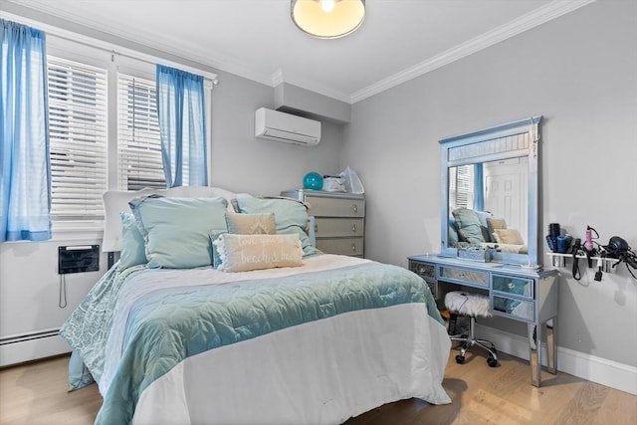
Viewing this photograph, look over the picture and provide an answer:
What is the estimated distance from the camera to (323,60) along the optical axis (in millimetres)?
3068

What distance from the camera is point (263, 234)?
7.16 feet

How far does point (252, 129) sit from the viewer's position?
3.37 metres

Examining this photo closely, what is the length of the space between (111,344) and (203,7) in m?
2.27

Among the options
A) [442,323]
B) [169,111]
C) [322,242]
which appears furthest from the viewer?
[322,242]

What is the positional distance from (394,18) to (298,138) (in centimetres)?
150

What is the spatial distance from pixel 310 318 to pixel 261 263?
65 centimetres

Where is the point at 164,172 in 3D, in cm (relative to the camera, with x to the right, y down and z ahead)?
(-133, -34, 277)

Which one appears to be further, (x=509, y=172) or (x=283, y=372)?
(x=509, y=172)

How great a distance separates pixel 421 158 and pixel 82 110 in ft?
9.69

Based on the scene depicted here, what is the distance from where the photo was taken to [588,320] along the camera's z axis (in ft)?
7.06

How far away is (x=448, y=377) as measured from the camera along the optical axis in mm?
2121

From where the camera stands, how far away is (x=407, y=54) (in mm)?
2963

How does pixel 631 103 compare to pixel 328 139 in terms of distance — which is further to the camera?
pixel 328 139

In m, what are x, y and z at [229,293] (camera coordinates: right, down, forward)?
(-0.36, 0.33, 1.31)

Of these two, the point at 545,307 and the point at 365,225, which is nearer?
the point at 545,307

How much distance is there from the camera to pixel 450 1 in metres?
2.23

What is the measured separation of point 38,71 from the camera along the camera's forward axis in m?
2.25

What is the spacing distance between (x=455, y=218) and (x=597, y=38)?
5.08 ft

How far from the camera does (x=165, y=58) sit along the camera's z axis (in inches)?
112

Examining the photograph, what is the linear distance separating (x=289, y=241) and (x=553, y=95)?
217 centimetres

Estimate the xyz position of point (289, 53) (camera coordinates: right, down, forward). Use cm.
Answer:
(-27, -148, 297)

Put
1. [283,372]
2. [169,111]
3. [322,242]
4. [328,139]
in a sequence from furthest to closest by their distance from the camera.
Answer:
[328,139] → [322,242] → [169,111] → [283,372]
